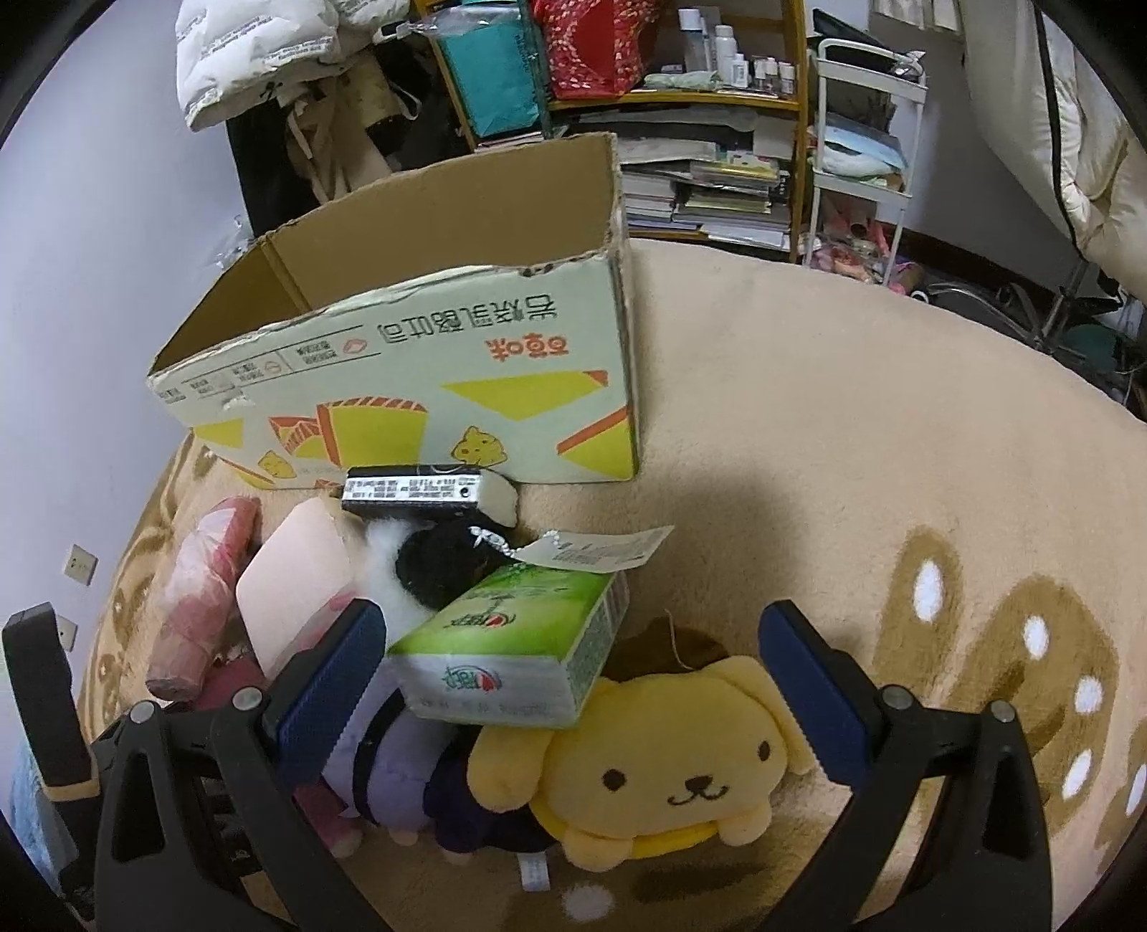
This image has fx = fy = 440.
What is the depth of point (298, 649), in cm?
14.3
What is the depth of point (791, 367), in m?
0.219
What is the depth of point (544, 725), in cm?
10.0
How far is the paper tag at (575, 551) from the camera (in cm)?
16.2
